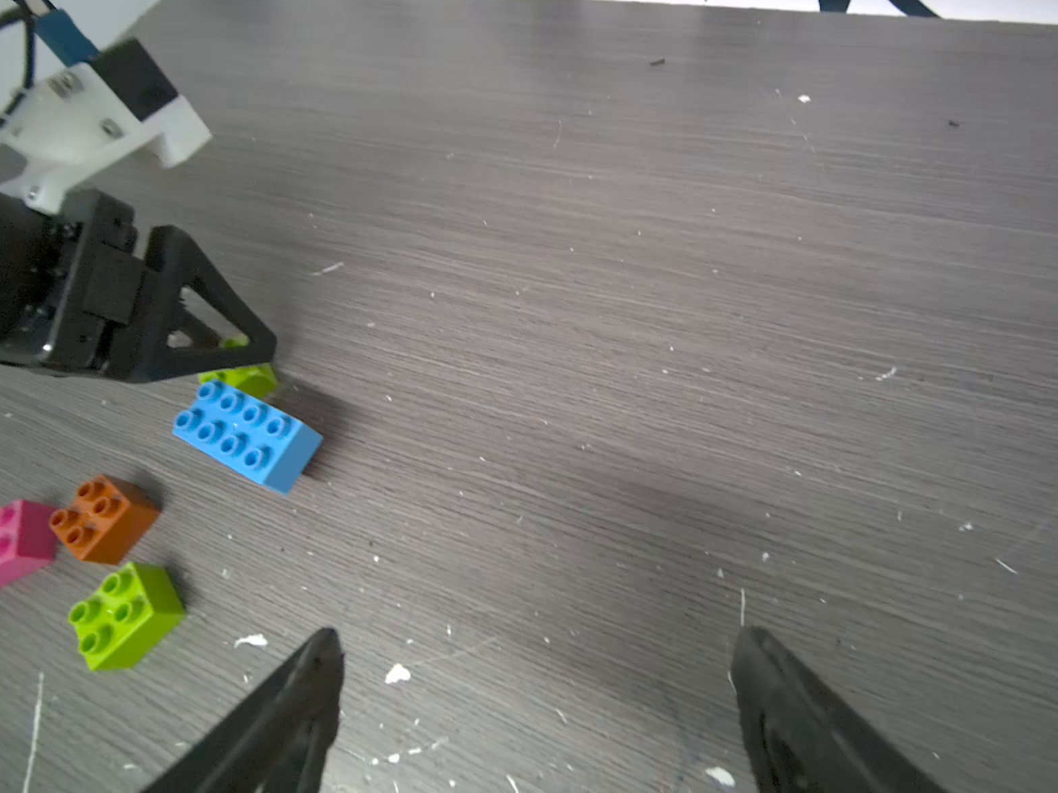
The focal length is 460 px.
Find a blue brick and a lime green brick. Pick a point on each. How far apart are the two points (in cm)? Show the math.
Blue brick: at (232, 427), depth: about 22.5 cm
Lime green brick: at (133, 610), depth: about 20.9 cm
Gap in the image plane: about 8.5 cm
Depth gap = 22.5 - 20.9 = 1.6 cm
Total distance = sqrt(gap in the image plane^2 + depth gap^2) = sqrt(8.5^2 + 1.6^2) = 8.6 cm
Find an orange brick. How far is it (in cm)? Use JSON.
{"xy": [110, 514], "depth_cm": 23.4}
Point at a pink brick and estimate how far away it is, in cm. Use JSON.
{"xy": [24, 545], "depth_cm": 24.0}
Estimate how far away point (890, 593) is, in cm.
18.7
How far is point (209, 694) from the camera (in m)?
0.209
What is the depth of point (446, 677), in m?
0.198
